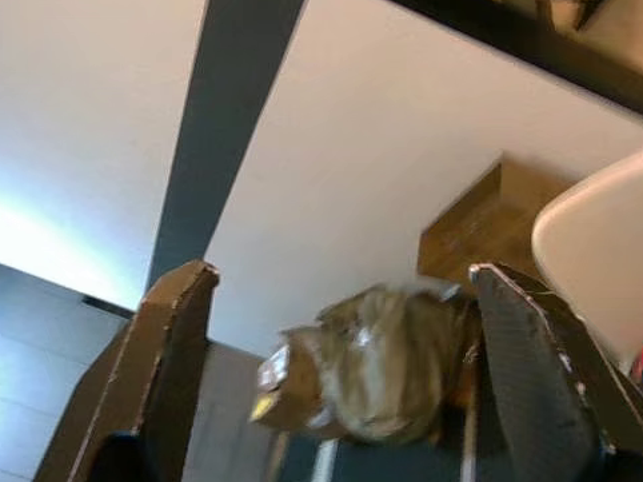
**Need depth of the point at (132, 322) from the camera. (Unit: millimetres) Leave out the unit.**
83

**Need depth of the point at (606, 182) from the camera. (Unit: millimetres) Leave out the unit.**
519

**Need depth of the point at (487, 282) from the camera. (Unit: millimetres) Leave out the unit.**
108

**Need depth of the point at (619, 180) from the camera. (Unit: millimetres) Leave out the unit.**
507

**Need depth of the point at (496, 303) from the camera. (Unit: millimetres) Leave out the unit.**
102

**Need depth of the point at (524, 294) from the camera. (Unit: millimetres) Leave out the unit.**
91

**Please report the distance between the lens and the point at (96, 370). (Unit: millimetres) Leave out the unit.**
76

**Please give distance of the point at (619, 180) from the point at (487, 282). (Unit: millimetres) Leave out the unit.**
472

